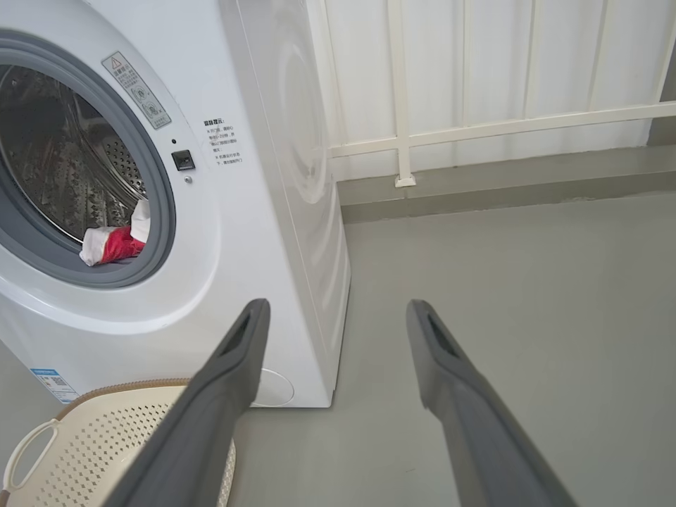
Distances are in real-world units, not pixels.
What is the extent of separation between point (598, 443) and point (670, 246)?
603 mm

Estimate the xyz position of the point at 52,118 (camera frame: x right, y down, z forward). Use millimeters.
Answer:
(-520, -246, 593)

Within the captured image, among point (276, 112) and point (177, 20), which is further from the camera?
point (276, 112)

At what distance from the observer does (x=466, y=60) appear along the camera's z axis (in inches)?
40.77

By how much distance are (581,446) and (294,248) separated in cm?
49.2

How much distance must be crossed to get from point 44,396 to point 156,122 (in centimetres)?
78.3

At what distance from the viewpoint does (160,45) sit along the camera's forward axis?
1.020 feet

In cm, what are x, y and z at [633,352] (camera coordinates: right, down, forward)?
(51.5, 17.3, 60.0)

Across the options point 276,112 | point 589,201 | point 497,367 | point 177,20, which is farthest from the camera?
point 589,201

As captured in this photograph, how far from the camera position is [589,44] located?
98.6 cm

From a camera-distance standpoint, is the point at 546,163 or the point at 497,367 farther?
the point at 546,163

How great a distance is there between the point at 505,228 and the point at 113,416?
1038mm

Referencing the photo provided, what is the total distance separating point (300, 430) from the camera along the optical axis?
1.917 feet

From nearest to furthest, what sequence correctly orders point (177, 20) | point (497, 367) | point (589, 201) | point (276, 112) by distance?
point (177, 20)
point (276, 112)
point (497, 367)
point (589, 201)

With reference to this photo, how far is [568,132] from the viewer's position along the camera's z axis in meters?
1.179

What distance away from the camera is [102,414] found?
22.07 inches

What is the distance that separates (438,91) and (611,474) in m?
1.056

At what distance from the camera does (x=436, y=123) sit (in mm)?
1171

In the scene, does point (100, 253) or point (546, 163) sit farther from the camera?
point (546, 163)

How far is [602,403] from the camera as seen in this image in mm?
534

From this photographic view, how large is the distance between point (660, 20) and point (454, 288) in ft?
3.094

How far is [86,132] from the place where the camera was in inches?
26.35

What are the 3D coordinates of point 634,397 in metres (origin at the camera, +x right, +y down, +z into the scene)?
(0.459, 0.223, 0.531)
